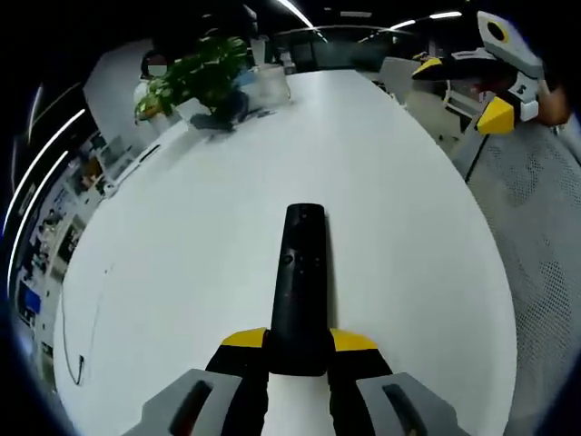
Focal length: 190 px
Operator: Guess how far the bench located at [200, 236] is from the lens.
[A] 33.7 centimeters
[B] 21.7 centimeters
Robot: [B] 21.7 centimeters
Operator: Of the spot at pixel [458, 224] and the spot at pixel [441, 273], which has the smaller depth?
[A] the spot at pixel [441, 273]
[B] the spot at pixel [458, 224]
Robot: [A] the spot at pixel [441, 273]
Operator: How far from the camera would you say the remote located at [299, 290] is?
[A] 12.0 centimeters
[B] 25.4 centimeters
[C] 5.7 centimeters
[D] 53.9 centimeters
Robot: [A] 12.0 centimeters
Operator: Which of these is closer to the viewer: the spot at pixel [355, 381] or the spot at pixel [316, 152]?
[A] the spot at pixel [316, 152]
[B] the spot at pixel [355, 381]
Robot: [B] the spot at pixel [355, 381]
Operator: Report the depth value at the spot at pixel [242, 135].
[A] 76.5 centimeters
[B] 154.4 centimeters
[C] 37.9 centimeters
[D] 18.8 centimeters
Robot: [C] 37.9 centimeters
